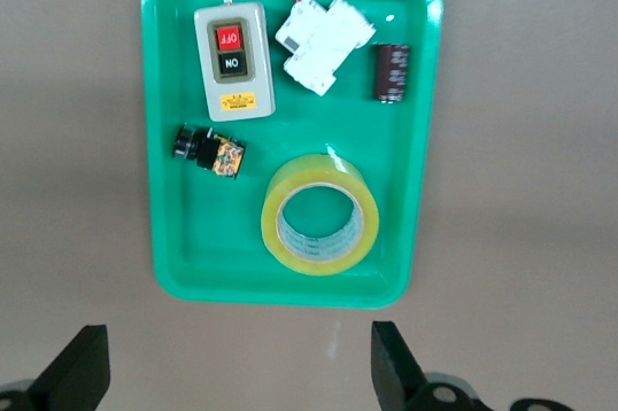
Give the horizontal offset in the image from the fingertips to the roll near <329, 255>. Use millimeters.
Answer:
68 mm right
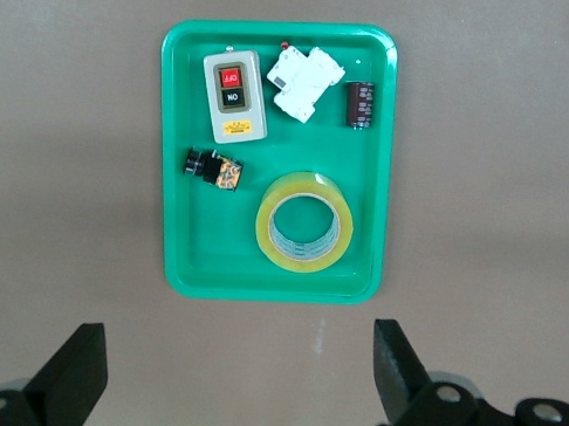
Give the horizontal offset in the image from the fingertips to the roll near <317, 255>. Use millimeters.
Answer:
64 mm right
